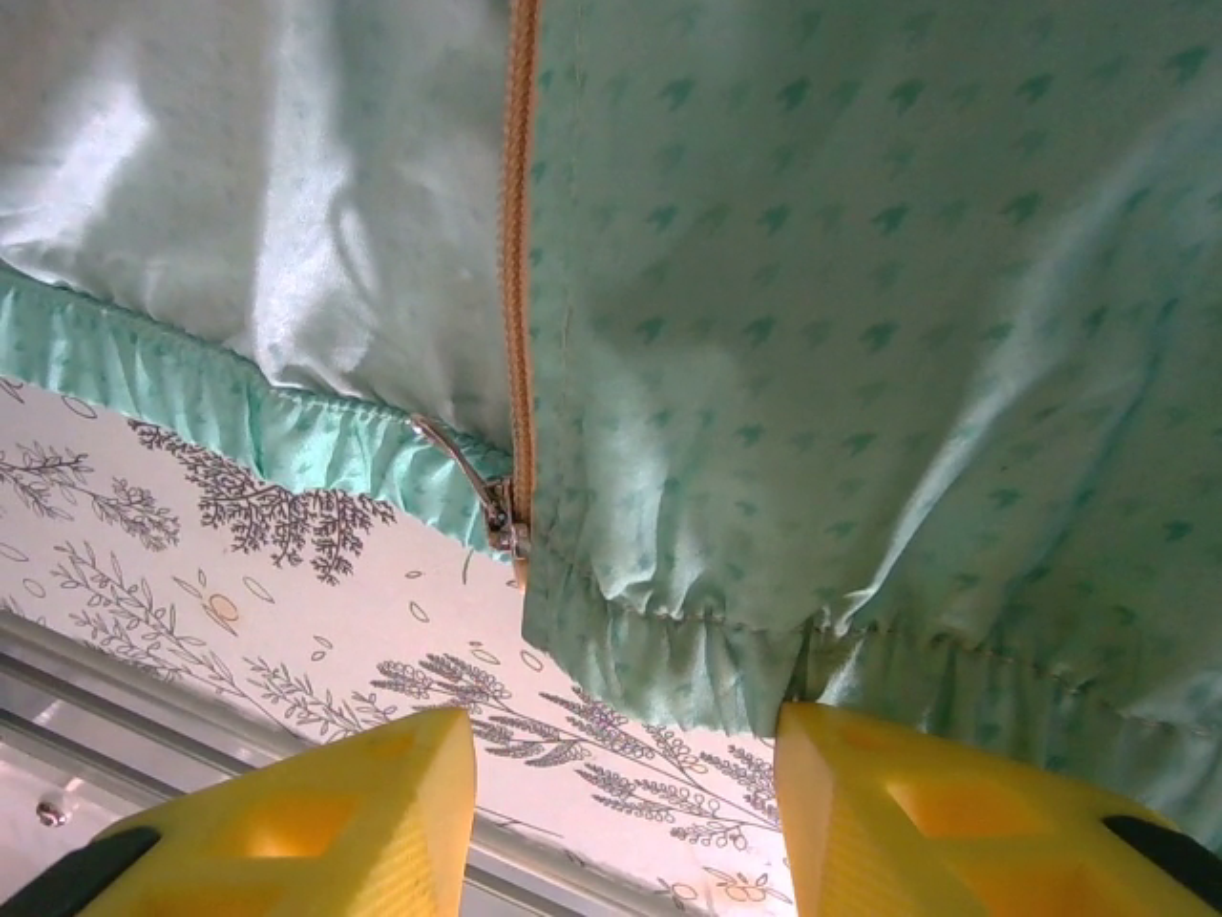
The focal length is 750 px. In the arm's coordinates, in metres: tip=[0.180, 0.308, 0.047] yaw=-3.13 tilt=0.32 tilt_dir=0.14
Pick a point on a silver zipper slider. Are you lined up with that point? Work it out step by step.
Silver zipper slider: pixel (506, 535)
Spot straight below the gripper: (629, 733)
Error right in the picture ≈ -0.028 m
Error up in the picture ≈ 0.008 m
Picture right, in the arm's axes = (cos(yaw), sin(yaw)) = (cos(-3.13), sin(-3.13)) = (-1.000, -0.012)
Picture up, in the arm's axes = (-sin(yaw), cos(yaw)) = (0.012, -1.000)
Move = error right · picture right + error up · picture up = -0.028 · (-1.000, -0.012) + 0.008 · (0.012, -1.000) = (0.028, -0.008) m
Goal = tip + move = (0.180, 0.308) + (0.028, -0.008) = (0.208, 0.300) m
Length of the move = √(0.028² + (-0.008)²) = 0.029 m
Lined up (within 0.02 m)? 0.029 ≥ 0.02, so no
